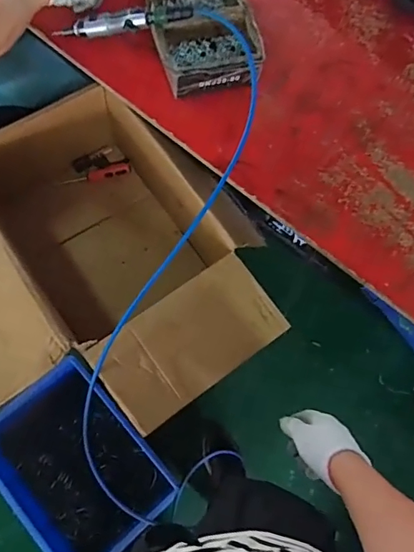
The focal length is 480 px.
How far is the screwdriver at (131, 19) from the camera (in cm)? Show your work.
Opposite edges: (52, 33), (194, 10)
Physical span across the line of sight ≈ 27.5 cm
Apparent span = √((194 − 52)² + (33 − 10)²) = 144 px
Depth = focal length × physical span / apparent span = 480 × 27.5 / 144 = 91.7 cm
